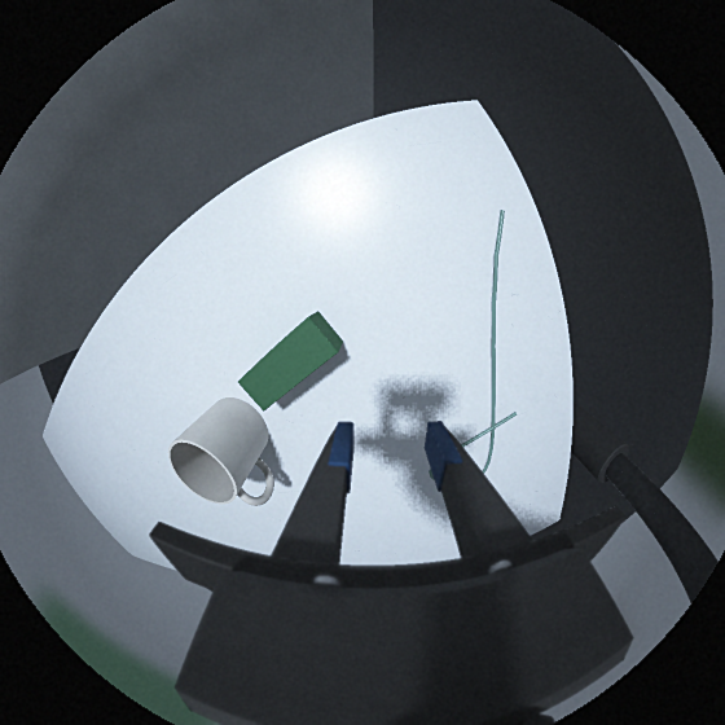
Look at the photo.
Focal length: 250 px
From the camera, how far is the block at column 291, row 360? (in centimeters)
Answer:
About 21.1 cm from the camera.
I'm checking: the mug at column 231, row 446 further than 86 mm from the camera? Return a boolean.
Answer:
true
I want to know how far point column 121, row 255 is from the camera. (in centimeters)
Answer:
Estimated at 49.9 cm.
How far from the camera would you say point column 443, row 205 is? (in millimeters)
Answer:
That's 201 mm.
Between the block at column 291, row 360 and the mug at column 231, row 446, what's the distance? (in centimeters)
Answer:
Close to 10.3 cm.
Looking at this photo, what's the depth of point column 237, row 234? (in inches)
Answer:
Approximately 8.5 in.
